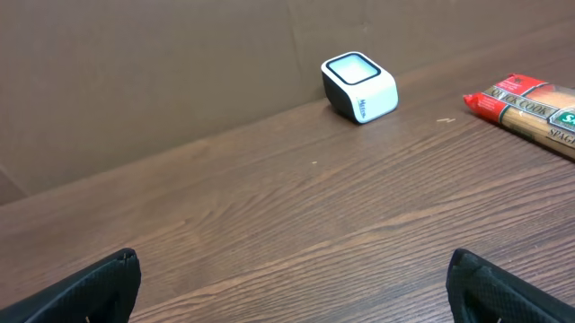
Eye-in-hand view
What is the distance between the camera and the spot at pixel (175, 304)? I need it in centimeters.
28.7
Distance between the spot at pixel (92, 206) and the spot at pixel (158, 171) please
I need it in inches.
4.7
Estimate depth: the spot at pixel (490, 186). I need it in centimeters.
31.3
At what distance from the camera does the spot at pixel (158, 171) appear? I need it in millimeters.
533
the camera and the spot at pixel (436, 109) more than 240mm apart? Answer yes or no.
Yes
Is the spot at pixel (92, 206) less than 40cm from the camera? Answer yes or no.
No
